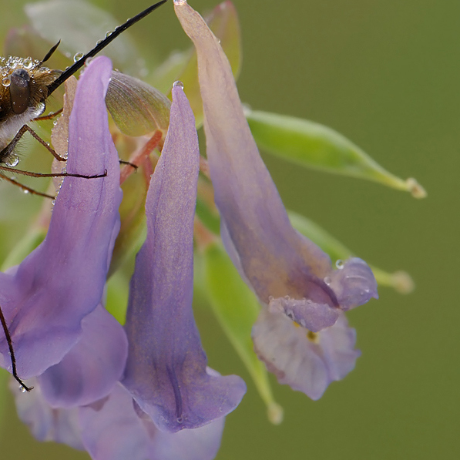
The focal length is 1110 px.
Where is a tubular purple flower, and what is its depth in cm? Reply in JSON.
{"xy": [171, 297], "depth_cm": 4.9}
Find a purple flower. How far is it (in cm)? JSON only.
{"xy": [273, 240], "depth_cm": 5.1}
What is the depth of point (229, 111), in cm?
5.0
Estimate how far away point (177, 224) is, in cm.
4.9
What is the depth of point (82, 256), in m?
0.05
